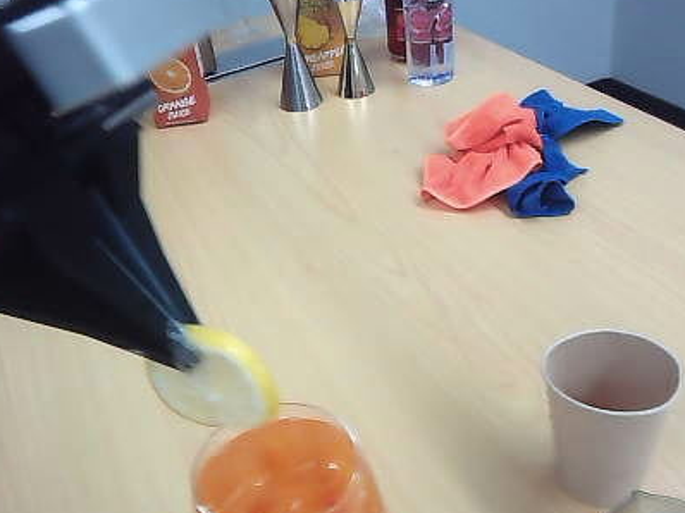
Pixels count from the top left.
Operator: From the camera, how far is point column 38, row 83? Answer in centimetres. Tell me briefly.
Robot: The camera sees point column 38, row 83 at a depth of 20.3 cm.
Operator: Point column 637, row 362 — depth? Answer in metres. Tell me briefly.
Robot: Measured from the camera, point column 637, row 362 is 0.481 m away.
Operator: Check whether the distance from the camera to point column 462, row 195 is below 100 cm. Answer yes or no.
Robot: Yes
